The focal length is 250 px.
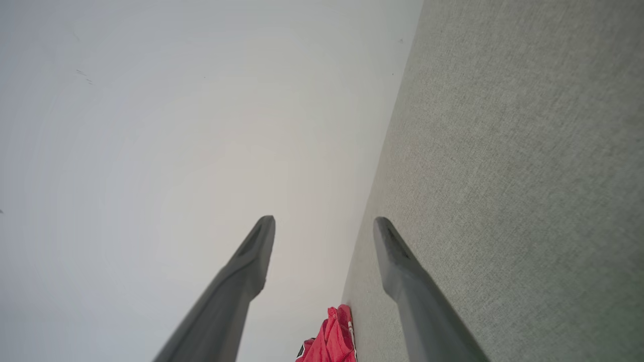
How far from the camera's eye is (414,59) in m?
0.307

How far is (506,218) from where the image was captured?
0.150 m

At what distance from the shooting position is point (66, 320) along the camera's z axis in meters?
0.977

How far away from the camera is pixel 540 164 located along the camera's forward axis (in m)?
0.131

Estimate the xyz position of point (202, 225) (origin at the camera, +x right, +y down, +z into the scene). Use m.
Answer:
(-0.371, 0.077, 0.761)

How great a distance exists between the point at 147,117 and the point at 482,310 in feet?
2.372

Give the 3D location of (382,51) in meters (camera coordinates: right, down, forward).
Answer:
(0.129, -0.320, 0.527)

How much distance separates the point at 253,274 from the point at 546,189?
15.1 centimetres

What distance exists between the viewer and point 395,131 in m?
0.343

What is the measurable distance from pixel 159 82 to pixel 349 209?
577 millimetres

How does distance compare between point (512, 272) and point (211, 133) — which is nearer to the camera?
point (512, 272)

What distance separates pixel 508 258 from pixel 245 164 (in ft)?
2.032

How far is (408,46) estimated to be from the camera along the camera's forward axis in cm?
52.3

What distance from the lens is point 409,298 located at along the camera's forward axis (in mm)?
72

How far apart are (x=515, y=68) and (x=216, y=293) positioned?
0.199 m

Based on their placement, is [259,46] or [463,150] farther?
[259,46]

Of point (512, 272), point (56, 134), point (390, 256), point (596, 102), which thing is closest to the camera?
point (390, 256)

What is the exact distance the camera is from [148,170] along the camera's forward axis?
65.2 cm

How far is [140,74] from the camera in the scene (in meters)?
0.531

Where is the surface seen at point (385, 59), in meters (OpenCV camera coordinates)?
(0.137, -0.309, 0.535)

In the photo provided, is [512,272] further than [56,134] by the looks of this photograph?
No

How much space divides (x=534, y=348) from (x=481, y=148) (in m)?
0.125

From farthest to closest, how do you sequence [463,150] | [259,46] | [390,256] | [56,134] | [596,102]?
[56,134]
[259,46]
[463,150]
[596,102]
[390,256]
